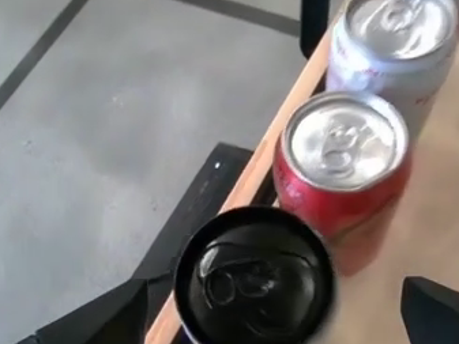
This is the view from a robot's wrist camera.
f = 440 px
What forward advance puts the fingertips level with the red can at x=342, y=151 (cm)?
about 9.8 cm

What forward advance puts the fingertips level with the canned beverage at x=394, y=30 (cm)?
about 14.4 cm

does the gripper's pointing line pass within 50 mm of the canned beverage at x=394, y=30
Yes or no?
no

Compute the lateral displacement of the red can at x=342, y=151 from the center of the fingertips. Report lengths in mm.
35 mm right

